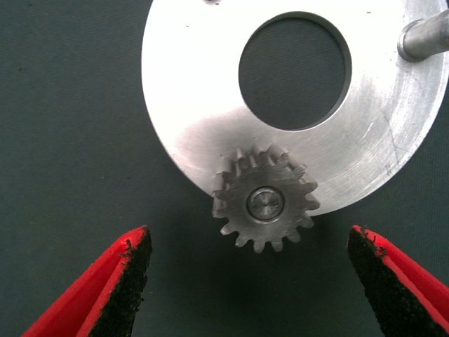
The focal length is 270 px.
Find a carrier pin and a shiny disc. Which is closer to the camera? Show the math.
Carrier pin: at (266, 202), depth ~ 10.3 cm
Shiny disc: at (204, 126), depth ~ 12.6 cm
Compare the depths: 10.3 < 12.6
Answer: carrier pin
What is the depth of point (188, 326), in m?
0.157
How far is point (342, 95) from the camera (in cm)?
12.6
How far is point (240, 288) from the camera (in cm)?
15.2
